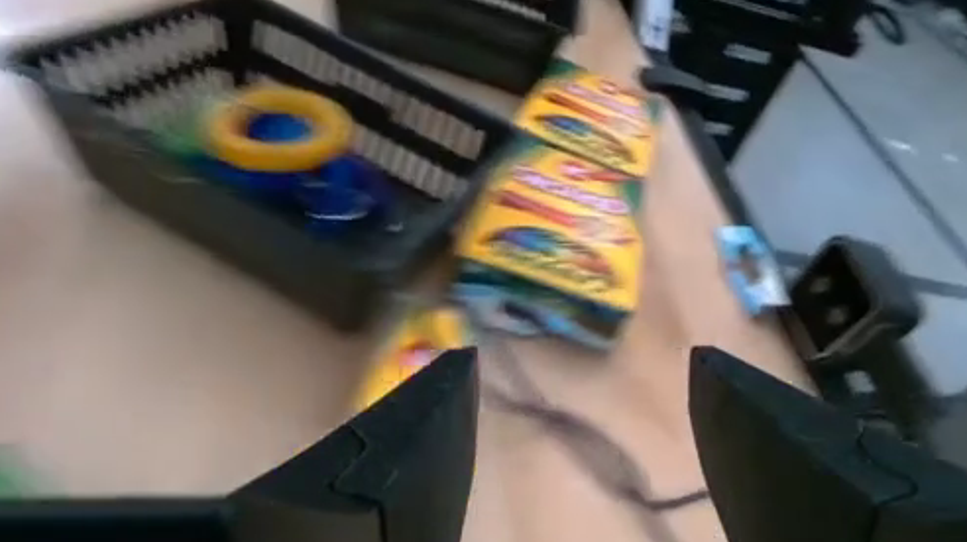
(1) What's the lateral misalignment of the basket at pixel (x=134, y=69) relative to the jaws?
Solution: 17.0 centimetres left
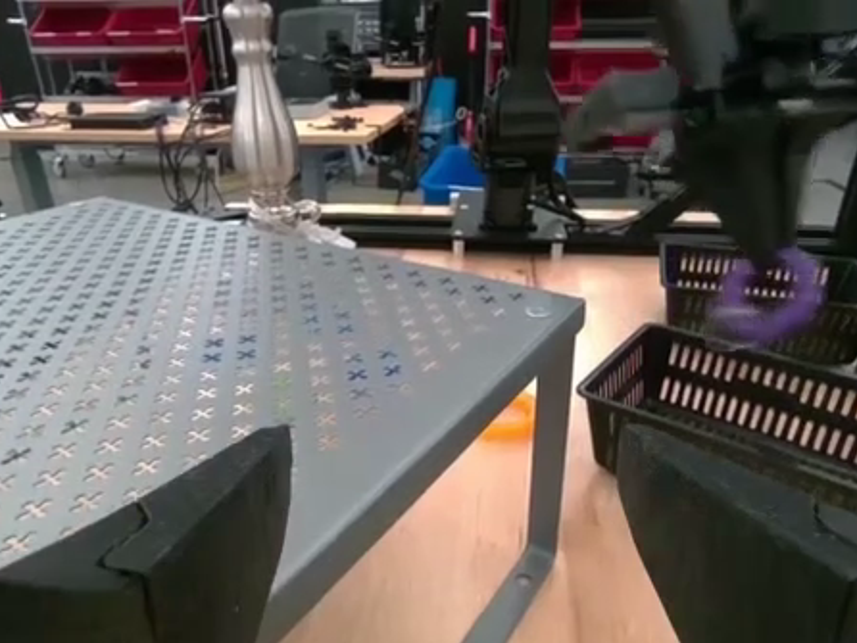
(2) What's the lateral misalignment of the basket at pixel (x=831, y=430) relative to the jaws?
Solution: 23.4 centimetres right
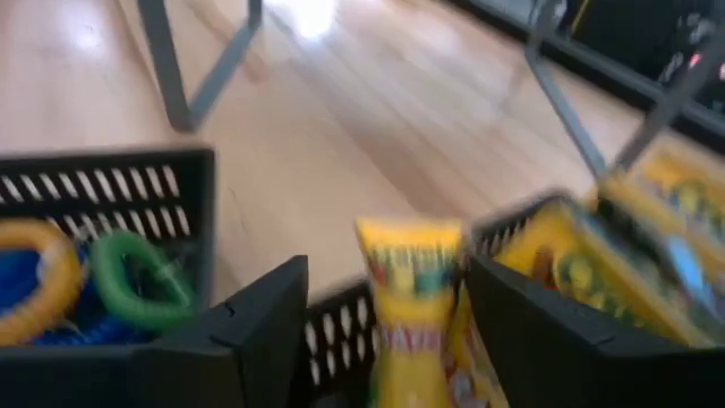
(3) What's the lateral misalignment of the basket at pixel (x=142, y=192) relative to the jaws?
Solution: 11.1 centimetres left
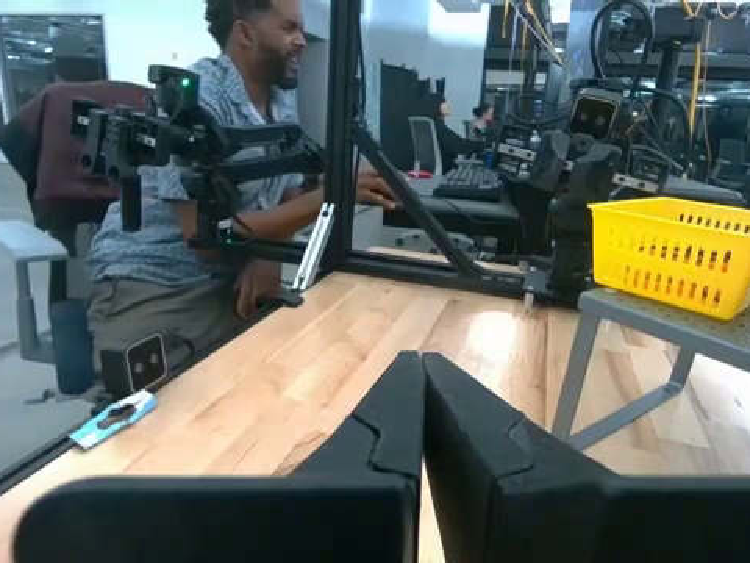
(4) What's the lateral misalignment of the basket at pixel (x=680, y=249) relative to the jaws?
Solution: 18.2 centimetres right
